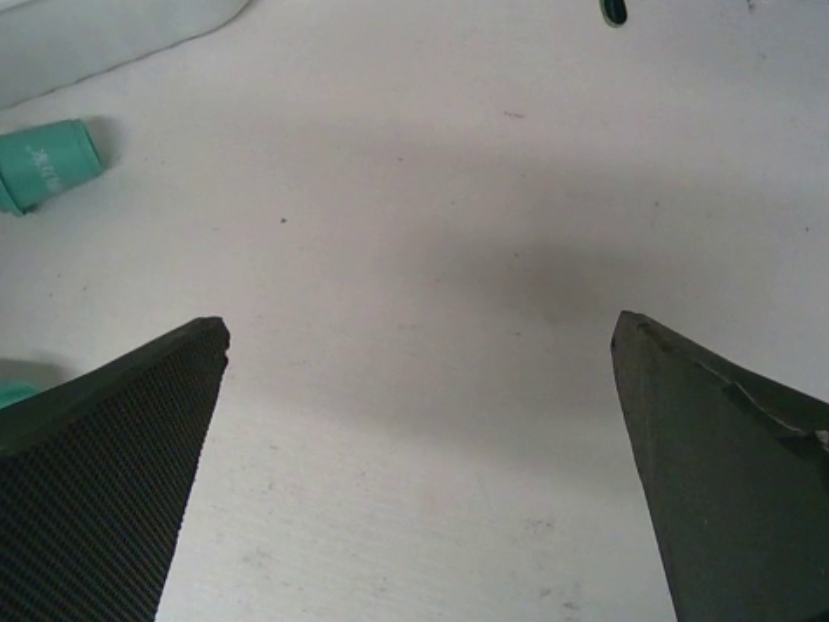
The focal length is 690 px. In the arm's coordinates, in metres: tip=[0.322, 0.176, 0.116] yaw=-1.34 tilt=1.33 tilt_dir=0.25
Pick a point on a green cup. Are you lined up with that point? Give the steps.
Green cup: at (21, 169)
Where the gripper would land, going straight down: (430, 434)
Gap right in the image ≈ -0.159 m
Gap up in the image ≈ 0.098 m
Image right, in the arm's axes = (cos(yaw), sin(yaw)) = (cos(-1.34), sin(-1.34)) = (0.229, -0.973)
Image up, in the arm's axes = (-sin(yaw), cos(yaw)) = (0.973, 0.229)
Move = gap right × image right + gap up × image up = -0.159 × (0.229, -0.973) + 0.098 × (0.973, 0.229) = (0.059, 0.177) m
Target = tip + move = (0.322, 0.176) + (0.059, 0.177) = (0.381, 0.353) m
Distance to move = √(0.059² + 0.177²) = 0.187 m
Lined up (within 0.02 m)? 0.187 ≥ 0.02, so no
